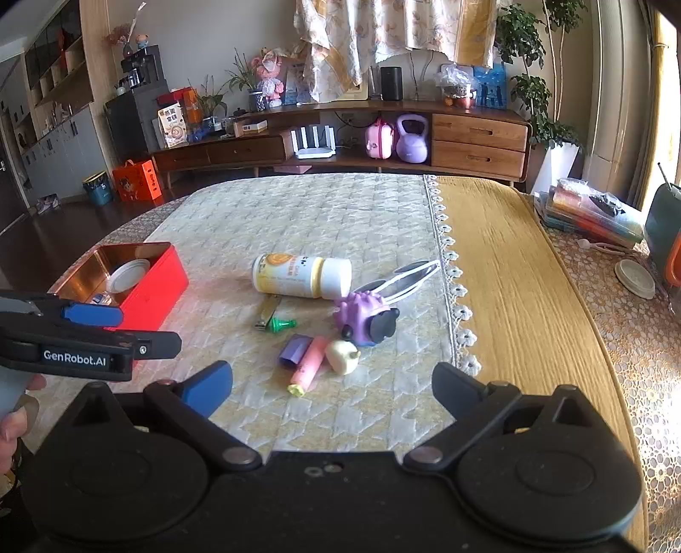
From the camera's viewpoint, the closer of the spot at pixel 113,116 and the spot at pixel 289,398 is the spot at pixel 289,398.
From the camera's viewpoint, the closer of the spot at pixel 164,271 and the spot at pixel 336,250 is the spot at pixel 164,271.
From the camera's viewpoint, the closer of the spot at pixel 271,60 and the spot at pixel 602,351 is the spot at pixel 602,351.
